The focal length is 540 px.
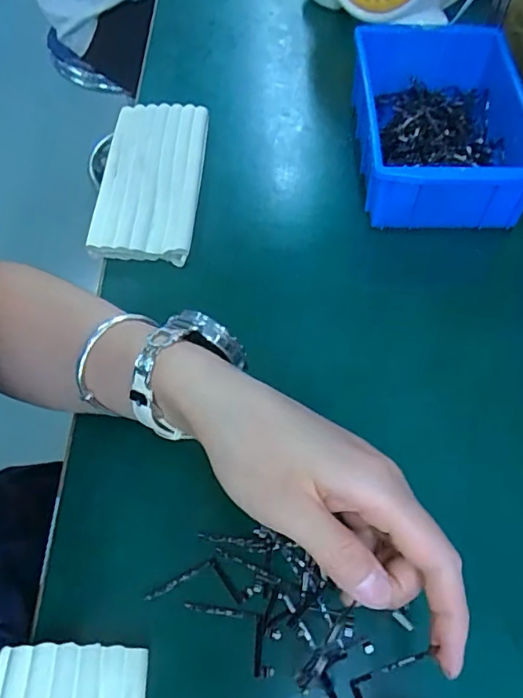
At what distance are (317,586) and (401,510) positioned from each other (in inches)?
4.25

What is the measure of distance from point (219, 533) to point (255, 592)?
0.130 ft

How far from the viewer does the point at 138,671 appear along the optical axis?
26.5cm

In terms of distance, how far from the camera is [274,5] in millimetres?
673

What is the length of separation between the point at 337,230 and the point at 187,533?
284mm

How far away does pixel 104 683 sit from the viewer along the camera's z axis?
0.865 ft

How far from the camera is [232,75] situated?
0.59 m

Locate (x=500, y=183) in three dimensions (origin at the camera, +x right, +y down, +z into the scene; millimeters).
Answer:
(175, -120, 399)

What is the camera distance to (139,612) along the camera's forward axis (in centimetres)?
28.9

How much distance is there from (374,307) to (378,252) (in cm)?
4.6

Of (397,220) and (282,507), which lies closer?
(282,507)

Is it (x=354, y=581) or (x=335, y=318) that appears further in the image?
(x=335, y=318)

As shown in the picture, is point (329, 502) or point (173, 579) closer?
point (329, 502)

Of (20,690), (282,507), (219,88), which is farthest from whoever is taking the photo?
(219,88)

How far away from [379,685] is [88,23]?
119.0 cm

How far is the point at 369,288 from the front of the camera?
46.6 cm

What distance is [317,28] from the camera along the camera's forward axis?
694mm

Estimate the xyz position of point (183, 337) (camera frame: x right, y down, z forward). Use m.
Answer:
(-0.039, -0.005, 0.276)

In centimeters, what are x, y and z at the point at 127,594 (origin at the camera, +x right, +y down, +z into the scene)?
(-7.4, 13.6, 29.5)

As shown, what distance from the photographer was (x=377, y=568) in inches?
8.68

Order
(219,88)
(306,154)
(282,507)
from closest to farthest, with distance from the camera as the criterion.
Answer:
1. (282,507)
2. (306,154)
3. (219,88)

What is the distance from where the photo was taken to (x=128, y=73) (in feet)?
3.66

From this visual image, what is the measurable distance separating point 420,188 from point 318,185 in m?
0.11
